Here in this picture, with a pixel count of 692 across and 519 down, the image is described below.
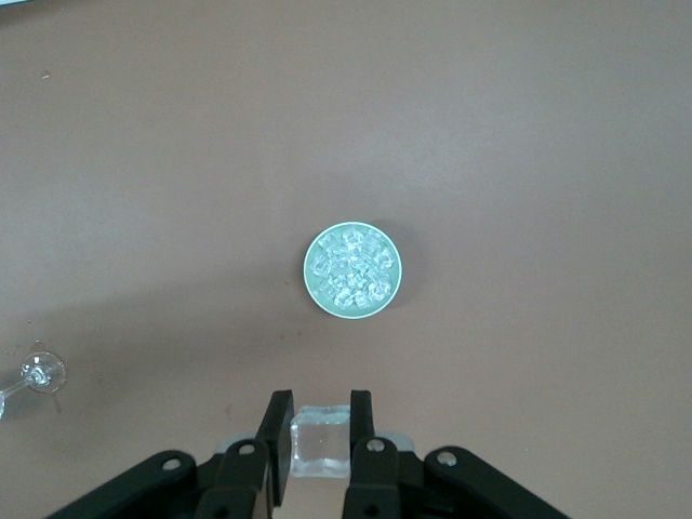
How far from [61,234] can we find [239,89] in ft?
1.152

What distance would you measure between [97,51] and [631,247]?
2.707ft

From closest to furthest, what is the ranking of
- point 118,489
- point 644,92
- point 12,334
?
point 118,489 → point 644,92 → point 12,334

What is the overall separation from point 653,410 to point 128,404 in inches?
32.70

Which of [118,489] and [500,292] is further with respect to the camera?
[500,292]

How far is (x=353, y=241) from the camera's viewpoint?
59.4 cm

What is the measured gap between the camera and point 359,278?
1.979 feet

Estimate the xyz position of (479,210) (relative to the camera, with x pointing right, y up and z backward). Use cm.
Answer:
(19.1, 7.4, -60.9)

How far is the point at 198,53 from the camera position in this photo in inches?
23.21

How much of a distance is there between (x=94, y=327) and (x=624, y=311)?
2.674 feet

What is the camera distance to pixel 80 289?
64.4 centimetres

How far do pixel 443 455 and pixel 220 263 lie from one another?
22.41 inches

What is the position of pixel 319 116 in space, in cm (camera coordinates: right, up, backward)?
(-4.1, 20.7, -59.7)

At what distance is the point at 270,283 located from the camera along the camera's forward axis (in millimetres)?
634

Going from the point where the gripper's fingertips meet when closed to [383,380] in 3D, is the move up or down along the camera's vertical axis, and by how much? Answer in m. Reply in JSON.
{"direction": "down", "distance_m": 0.125}

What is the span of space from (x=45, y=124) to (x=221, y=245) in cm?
31.1

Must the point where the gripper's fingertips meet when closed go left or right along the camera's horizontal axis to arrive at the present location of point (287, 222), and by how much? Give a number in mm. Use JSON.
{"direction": "left", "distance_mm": 80}

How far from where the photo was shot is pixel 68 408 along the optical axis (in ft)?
2.209

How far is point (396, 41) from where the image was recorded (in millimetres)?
579

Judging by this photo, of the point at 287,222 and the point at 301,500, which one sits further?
the point at 301,500

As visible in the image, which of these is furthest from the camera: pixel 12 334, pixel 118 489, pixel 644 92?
pixel 12 334

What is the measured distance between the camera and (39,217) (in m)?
0.630

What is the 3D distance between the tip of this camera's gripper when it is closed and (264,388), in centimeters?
52.8

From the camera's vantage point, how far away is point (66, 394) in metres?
0.670

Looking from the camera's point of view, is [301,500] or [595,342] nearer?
[595,342]

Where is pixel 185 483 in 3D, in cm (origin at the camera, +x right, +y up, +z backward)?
(-4.2, -5.7, -10.7)

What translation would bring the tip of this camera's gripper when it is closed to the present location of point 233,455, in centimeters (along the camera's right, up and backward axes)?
(-2.1, 0.7, 5.0)
